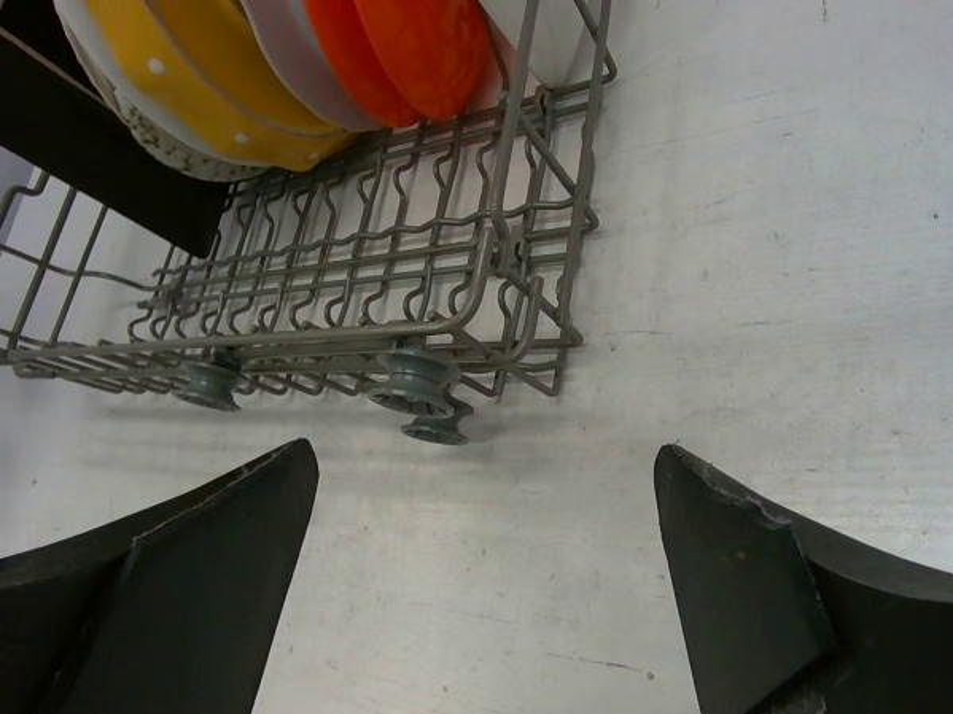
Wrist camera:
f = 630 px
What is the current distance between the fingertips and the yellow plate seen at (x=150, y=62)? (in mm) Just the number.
267
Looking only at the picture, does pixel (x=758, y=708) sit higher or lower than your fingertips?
lower
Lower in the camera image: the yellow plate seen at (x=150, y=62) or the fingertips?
the fingertips
